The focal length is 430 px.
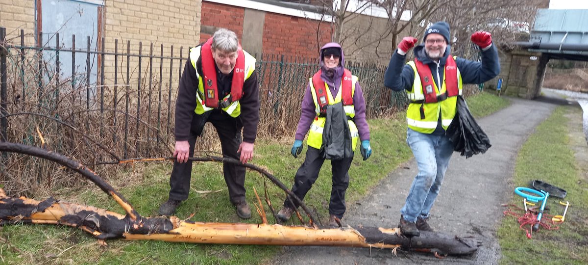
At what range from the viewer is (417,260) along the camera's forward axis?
3.80m

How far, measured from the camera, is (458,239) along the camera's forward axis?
12.9 feet

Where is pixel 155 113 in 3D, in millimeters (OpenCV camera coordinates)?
(-1792, -251, 5586)

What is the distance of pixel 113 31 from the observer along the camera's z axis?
26.6 feet

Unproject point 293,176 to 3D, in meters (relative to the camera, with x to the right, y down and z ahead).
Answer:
(0.00, 0.58, 5.68)

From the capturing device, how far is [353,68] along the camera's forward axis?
1027cm

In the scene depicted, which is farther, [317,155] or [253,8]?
[253,8]

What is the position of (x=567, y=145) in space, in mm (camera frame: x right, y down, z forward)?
(6731, 320, 10633)

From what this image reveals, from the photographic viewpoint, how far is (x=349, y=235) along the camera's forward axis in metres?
3.69

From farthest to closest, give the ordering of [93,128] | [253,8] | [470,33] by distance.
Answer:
[470,33] > [253,8] > [93,128]

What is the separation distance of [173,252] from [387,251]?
188cm

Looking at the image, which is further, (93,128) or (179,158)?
(93,128)

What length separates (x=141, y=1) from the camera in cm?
849

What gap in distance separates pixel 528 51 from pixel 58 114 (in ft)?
99.4

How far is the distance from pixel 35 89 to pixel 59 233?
5.24 ft

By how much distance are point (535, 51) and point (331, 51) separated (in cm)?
2913

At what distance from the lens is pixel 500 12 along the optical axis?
16484 millimetres

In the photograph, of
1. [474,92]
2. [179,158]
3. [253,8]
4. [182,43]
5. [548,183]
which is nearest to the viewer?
[179,158]

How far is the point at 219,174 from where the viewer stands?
5.11 metres

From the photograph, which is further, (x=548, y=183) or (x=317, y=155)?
(x=548, y=183)

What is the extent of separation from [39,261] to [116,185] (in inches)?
63.2

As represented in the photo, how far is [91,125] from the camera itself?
4.54m

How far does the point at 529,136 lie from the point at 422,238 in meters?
9.83
